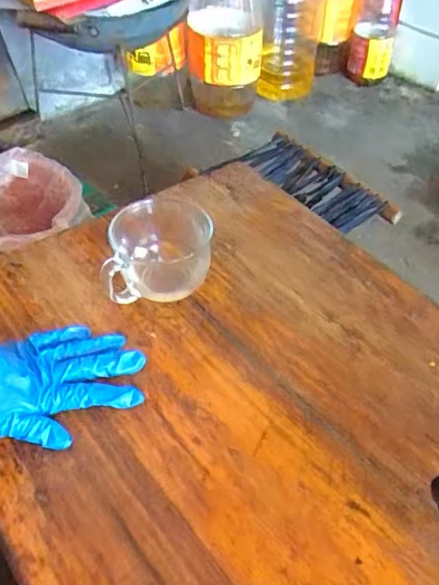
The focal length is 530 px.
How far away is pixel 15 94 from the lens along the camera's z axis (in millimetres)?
967

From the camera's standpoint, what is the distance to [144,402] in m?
0.481

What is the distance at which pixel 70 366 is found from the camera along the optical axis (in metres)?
0.486

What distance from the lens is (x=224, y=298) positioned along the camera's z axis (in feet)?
1.883

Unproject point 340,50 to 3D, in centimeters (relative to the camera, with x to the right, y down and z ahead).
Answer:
(28.9, -57.0, 130.4)

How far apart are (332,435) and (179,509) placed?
0.486 feet

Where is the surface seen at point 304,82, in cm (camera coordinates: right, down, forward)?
(20.2, -48.9, 128.4)

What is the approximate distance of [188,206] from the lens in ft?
2.211

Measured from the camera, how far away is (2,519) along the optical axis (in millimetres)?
411

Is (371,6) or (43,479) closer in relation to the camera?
(43,479)

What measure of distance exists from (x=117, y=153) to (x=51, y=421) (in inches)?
32.84

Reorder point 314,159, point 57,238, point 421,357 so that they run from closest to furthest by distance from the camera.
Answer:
point 421,357, point 57,238, point 314,159

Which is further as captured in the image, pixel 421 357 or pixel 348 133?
pixel 348 133

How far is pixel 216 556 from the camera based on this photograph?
386 millimetres

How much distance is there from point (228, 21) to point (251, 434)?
1.061 m

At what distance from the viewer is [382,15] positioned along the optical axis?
1.262 meters

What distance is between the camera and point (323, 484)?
0.424 meters

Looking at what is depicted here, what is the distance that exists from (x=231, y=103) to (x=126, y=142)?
1.054 ft

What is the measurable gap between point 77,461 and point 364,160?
913 mm

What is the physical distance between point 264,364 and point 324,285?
0.124 meters

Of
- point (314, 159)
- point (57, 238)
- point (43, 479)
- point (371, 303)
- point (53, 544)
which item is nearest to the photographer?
point (53, 544)

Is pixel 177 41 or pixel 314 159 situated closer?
pixel 314 159

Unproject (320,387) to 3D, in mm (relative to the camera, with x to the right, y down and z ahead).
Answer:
(97, 91, 497)
